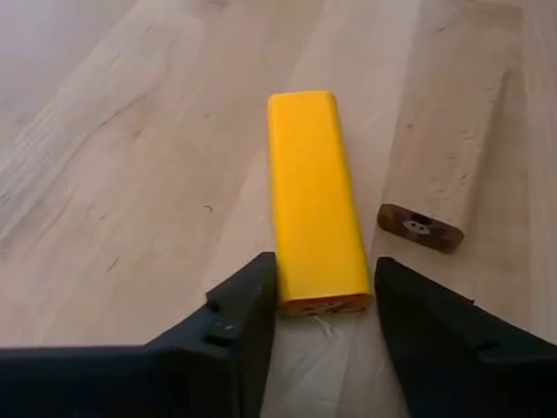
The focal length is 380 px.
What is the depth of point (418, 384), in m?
0.08
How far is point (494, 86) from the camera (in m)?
0.14
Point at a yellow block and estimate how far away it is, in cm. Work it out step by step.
Position in the image: (323, 266)
Opposite edges: (272, 206), (352, 198)
Span in the image = √((352 − 272)² + (206 − 198)²) = 80 px
Real span ≈ 2.3 cm
Distance from the camera = focal length × real span ÷ span in the image = 380 × 2.3 ÷ 80 = 10.9 cm
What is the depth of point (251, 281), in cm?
8.7
